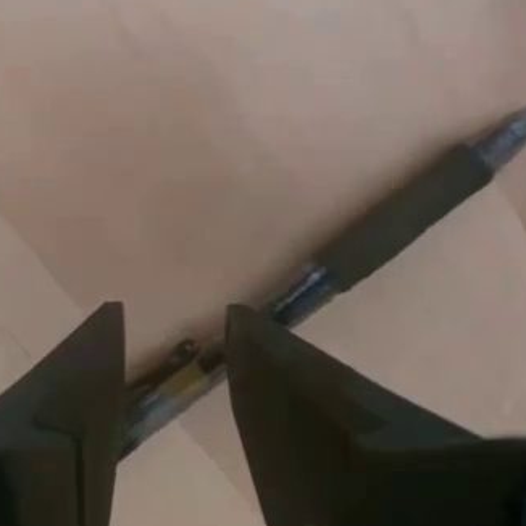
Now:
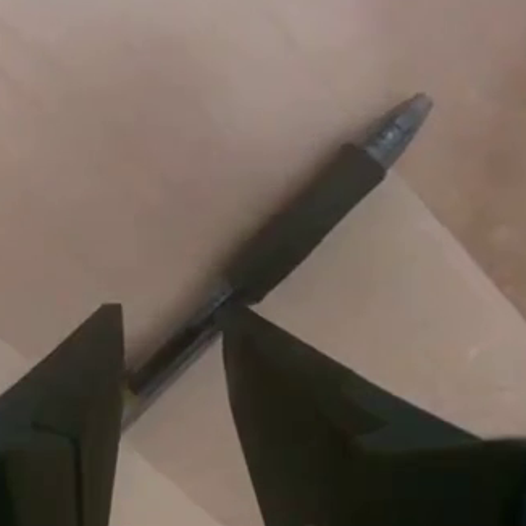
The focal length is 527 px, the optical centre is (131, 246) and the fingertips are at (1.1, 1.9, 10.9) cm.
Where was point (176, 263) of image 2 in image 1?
[269, 241]
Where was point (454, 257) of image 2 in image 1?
out of view
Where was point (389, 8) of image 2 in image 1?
[520, 14]
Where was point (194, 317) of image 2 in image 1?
[285, 294]
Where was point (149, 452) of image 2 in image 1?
[202, 435]
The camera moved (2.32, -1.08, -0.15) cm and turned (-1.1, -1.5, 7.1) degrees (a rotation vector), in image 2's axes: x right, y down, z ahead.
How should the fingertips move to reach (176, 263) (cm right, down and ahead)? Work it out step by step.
Match in image 1: (269, 241)
Lens distortion: small
With the camera's turn undone = (269, 241) rotated by (1.1, 1.5, -7.1) degrees = (282, 213)
Shift in x = 282 - 176 = 106 px
Pixels from centre = 282 - 131 = 151 px
Depth = (focal length * move right - pixels from centre * move ahead) / shift = (527 * 2.32 - 151 * (-0.15)) / 106 = (1222.64 - (-22.65)) / 106 = 1245.29 / 106 = 11.7 cm
Right of the camera = (x - centre x) * depth / focal length = (176 - 131) * 11.7 / 527 = 1.0 cm
Down from the camera = (y - centre y) * depth / focal length = (263 - 246) * 11.7 / 527 = 0.4 cm
Offset = (right, down, depth) - fingertips = (1.0, 0.4, 11.7) - (1.1, 1.9, 10.9) = (-0.1, -1.5, 0.8) cm
If I closed now, would that point be between the fingertips? maybe
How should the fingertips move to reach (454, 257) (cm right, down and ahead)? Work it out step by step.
Match in image 1: out of view, so can't triangulate
Depth ~ 12.0 cm
Right of the camera = (x - centre x) * depth / focal length = (454 - 131) * 12.0 / 527 = 7.4 cm
Down from the camera = (y - centre y) * depth / focal length = (257 - 246) * 12.0 / 527 = 0.3 cm
Offset = (right, down, depth) - fingertips = (7.4, 0.3, 12.0) - (1.1, 1.9, 10.9) = (6.3, -1.6, 1.1) cm
If I closed now, would that point be between the fingertips? no
